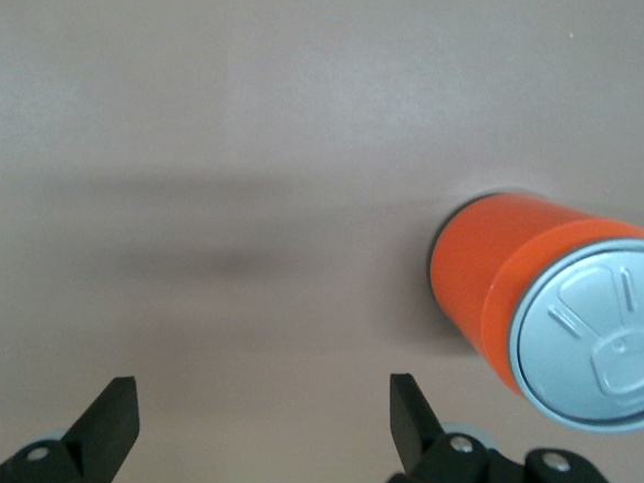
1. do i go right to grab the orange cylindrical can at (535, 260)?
yes
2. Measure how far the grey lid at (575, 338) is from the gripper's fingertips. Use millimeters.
294 millimeters
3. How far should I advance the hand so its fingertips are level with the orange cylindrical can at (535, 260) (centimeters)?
18.1 centimeters
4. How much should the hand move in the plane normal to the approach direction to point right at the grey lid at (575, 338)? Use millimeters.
right 237 millimeters, down 51 millimeters
